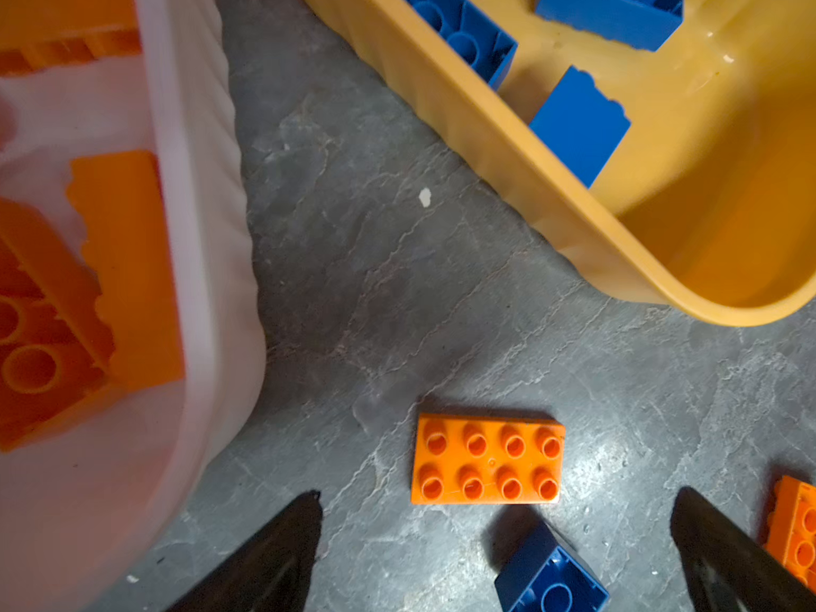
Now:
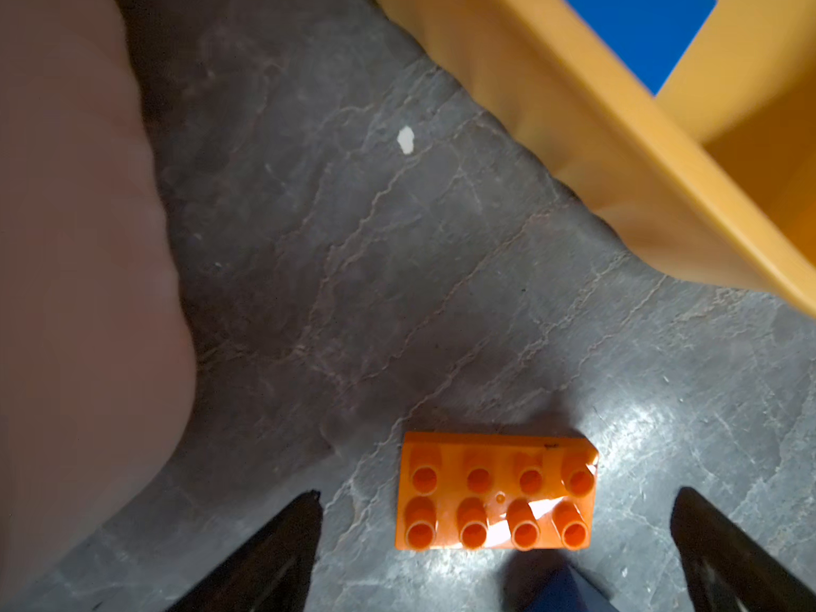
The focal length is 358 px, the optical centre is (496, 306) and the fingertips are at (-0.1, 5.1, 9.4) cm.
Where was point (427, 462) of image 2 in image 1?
[438, 431]
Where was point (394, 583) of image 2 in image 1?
[406, 540]
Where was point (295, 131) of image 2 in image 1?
[346, 189]
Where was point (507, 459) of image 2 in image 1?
[497, 431]
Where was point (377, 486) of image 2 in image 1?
[395, 457]
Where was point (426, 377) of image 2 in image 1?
[435, 371]
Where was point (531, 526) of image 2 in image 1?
[516, 482]
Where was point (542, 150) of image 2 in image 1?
[522, 209]
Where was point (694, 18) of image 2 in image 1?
[615, 136]
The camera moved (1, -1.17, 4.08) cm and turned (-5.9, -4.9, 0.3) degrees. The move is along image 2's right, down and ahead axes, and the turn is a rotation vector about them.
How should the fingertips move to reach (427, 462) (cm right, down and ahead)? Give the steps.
Match in image 1: (438, 431)
Lens distortion: small
With the camera's turn undone = (438, 431) rotated by (5.9, 4.9, -0.3) degrees = (471, 390)
Disparity in y = 390 - 462 = -72 px
Pixels from centre = 390 - 306 = 84 px
Depth = (focal length * move down - pixels from centre * move ahead) / disparity = (358 * (-1.17) - 84 * 4.08) / (-72) = (-418.86 - 342.72) / (-72) = -761.58 / (-72) = 10.6 cm
Right of the camera ≈ -2.1 cm
Down from the camera ≈ 4.3 cm
Offset = (right, down, depth) - fingertips = (-2.1, 4.3, 10.6) - (-0.1, 5.1, 9.4) = (-2.0, -0.8, 1.2) cm
Between the fingers? maybe
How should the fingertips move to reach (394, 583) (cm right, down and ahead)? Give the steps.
Match in image 1: (406, 540)
Lens distortion: small
With the camera's turn undone = (406, 540) rotated by (5.9, 4.9, -0.3) degrees = (443, 488)
Disparity in y = 488 - 583 = -95 px
Pixels from centre = 488 - 306 = 182 px
Depth = (focal length * move down - pixels from centre * move ahead) / disparity = (358 * (-1.17) - 182 * 4.08) / (-95) = (-418.86 - 742.56) / (-95) = -1161.42 / (-95) = 12.2 cm
Right of the camera ≈ -3.5 cm
Down from the camera ≈ 8.9 cm
Offset = (right, down, depth) - fingertips = (-3.5, 8.9, 12.2) - (-0.1, 5.1, 9.4) = (-3.4, 3.8, 2.8) cm
Between the fingers? no
